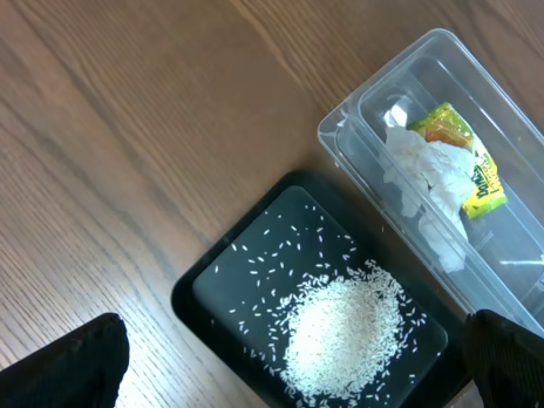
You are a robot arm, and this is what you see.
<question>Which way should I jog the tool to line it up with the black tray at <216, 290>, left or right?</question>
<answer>left</answer>
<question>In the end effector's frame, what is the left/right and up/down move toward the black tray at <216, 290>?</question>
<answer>7.9 cm left and 18.5 cm down</answer>
